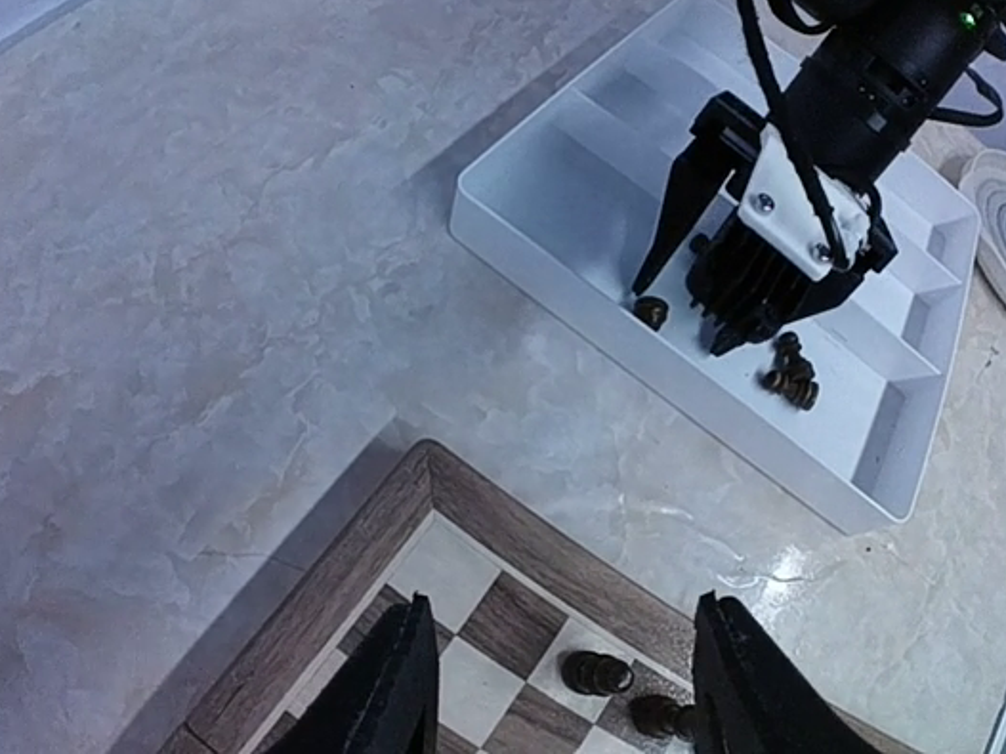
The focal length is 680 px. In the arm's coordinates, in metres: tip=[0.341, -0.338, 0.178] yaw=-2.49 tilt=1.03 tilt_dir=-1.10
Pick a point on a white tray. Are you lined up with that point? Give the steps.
White tray: at (556, 209)
Going straight down, the gripper lands at: (451, 650)
Error right in the image ≈ 0.047 m
Error up in the image ≈ 0.215 m
Image right, in the arm's axes = (cos(yaw), sin(yaw)) = (cos(-2.49), sin(-2.49)) = (-0.795, -0.606)
Image up, in the arm's axes = (-sin(yaw), cos(yaw)) = (0.606, -0.795)
Move = error right × image right + error up × image up = 0.047 × (-0.795, -0.606) + 0.215 × (0.606, -0.795) = (0.093, -0.199) m
New position = tip + move = (0.341, -0.338) + (0.093, -0.199) = (0.434, -0.537) m
Distance to move = √(0.093² + (-0.199)²) = 0.220 m
Lined up (within 0.02 m)? 0.220 ≥ 0.02, so no
